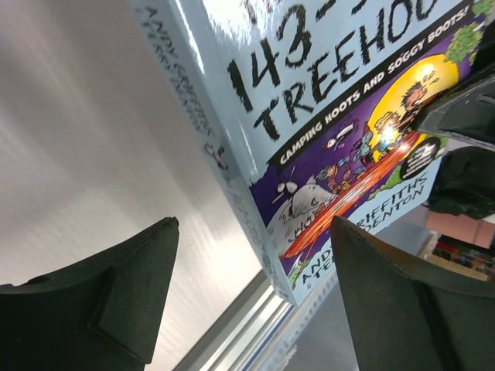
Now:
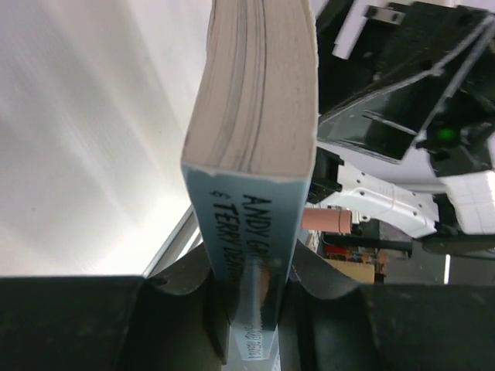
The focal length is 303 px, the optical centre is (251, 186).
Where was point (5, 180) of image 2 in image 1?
[177, 161]
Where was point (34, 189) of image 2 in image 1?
[198, 171]
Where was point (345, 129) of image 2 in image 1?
moved
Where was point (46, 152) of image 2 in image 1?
hidden
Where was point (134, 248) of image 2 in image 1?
hidden
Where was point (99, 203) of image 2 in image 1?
hidden
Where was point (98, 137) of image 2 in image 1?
hidden
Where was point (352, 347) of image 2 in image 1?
on the gripper
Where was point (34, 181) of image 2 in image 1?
[199, 162]
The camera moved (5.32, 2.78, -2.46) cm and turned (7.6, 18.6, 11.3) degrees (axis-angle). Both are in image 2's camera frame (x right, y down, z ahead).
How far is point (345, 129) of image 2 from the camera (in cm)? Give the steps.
In image 1: it moved, so can't triangulate
Depth ≈ 18.7 cm
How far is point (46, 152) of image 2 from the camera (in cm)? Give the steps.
In image 1: hidden, so can't triangulate
Depth ≈ 22.0 cm
